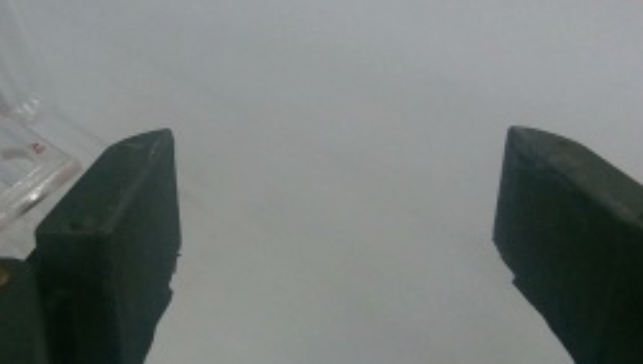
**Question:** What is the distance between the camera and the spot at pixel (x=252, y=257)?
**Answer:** 22.4 cm

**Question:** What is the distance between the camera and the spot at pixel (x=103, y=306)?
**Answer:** 6.9 cm

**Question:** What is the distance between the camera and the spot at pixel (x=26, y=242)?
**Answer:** 14.8 cm

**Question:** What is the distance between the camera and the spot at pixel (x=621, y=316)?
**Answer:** 7.5 cm

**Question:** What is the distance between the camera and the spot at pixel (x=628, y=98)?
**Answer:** 28.3 cm

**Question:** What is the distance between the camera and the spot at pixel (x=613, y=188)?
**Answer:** 8.0 cm

